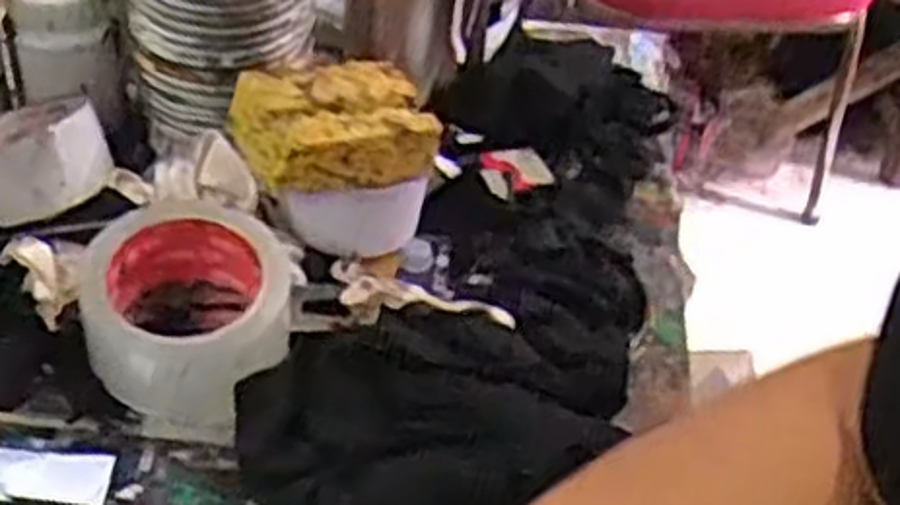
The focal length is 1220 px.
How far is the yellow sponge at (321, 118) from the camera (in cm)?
64.4
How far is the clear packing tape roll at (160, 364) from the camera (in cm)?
60.8
